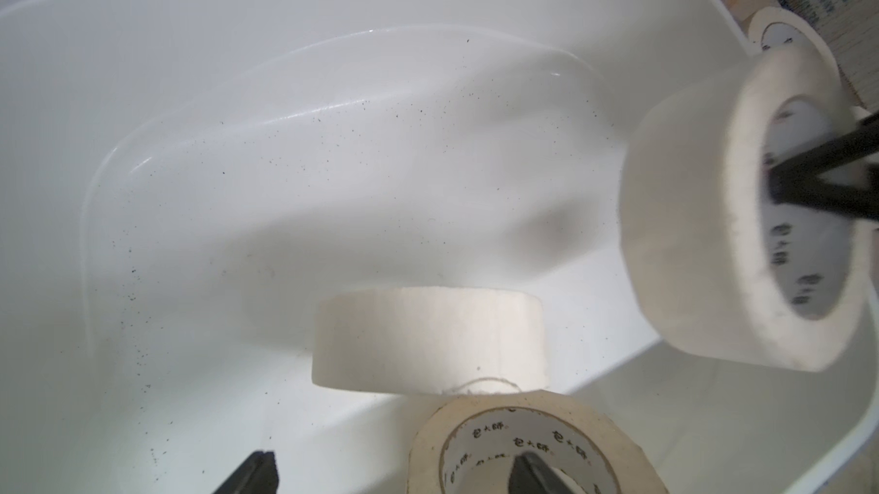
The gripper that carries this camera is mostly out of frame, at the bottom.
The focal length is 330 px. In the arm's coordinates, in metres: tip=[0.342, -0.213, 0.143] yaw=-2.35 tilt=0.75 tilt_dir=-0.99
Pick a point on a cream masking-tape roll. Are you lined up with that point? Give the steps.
Cream masking-tape roll: at (481, 430)
Spot straight below the gripper: (367, 419)
Offset right in the image ≈ 0.064 m
Offset up in the image ≈ -0.004 m
Image right, in the arm's axes = (cos(yaw), sin(yaw)) = (cos(-2.35), sin(-2.35)) = (-0.703, -0.711)
Image up, in the arm's axes = (-sin(yaw), cos(yaw)) = (0.711, -0.703)
Move = offset right × image right + offset up × image up = 0.064 × (-0.703, -0.711) + (-0.004) × (0.711, -0.703) = (-0.048, -0.043) m
Target = tip + move = (0.342, -0.213) + (-0.048, -0.043) = (0.294, -0.256) m
Distance to move = √((-0.048)² + (-0.043)²) = 0.064 m
Lined up (within 0.02 m)? 0.064 ≥ 0.02, so no
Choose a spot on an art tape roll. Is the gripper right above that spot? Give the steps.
Art tape roll: at (449, 341)
Spot straight below the gripper: (367, 419)
Offset right in the image ≈ 0.019 m
Offset up in the image ≈ 0.035 m
Image right, in the arm's axes = (cos(yaw), sin(yaw)) = (cos(-2.35), sin(-2.35)) = (-0.703, -0.711)
Image up, in the arm's axes = (-sin(yaw), cos(yaw)) = (0.711, -0.703)
Move = offset right × image right + offset up × image up = 0.019 × (-0.703, -0.711) + 0.035 × (0.711, -0.703) = (0.012, -0.038) m
Target = tip + move = (0.342, -0.213) + (0.012, -0.038) = (0.354, -0.251) m
Distance to move = √(0.012² + (-0.038)²) = 0.040 m
Lined up (within 0.02 m)? 0.040 ≥ 0.02, so no
